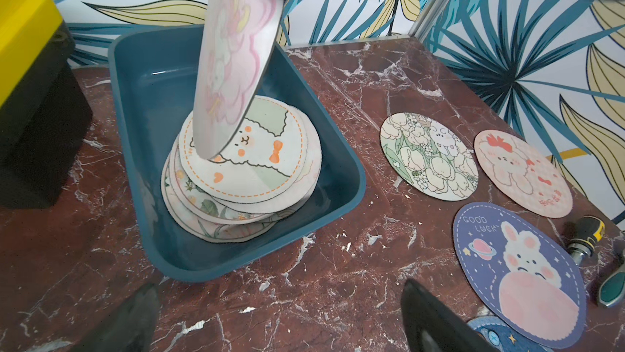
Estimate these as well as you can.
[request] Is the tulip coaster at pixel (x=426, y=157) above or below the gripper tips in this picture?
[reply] In the picture, the tulip coaster at pixel (x=426, y=157) is above the gripper tips.
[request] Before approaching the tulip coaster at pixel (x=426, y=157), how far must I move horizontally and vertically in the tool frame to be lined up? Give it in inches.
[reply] Go 10.3 inches right and 4.7 inches down.
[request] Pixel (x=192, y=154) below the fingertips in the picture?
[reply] No.
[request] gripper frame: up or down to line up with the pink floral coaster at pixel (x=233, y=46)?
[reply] The gripper should go up.
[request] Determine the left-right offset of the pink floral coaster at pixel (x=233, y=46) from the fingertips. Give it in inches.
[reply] That's 1.3 inches left.
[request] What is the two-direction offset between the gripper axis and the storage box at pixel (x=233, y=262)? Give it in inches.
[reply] Move the gripper 1.6 inches left and 3.6 inches down.
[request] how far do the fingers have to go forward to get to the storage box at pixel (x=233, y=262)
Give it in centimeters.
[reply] Approx. 8.8 centimeters.
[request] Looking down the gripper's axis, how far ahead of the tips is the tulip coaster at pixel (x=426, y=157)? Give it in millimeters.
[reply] 321 millimeters.
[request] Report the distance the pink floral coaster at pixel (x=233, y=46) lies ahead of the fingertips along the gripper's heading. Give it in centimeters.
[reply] 12.9 centimeters in the pointing direction.
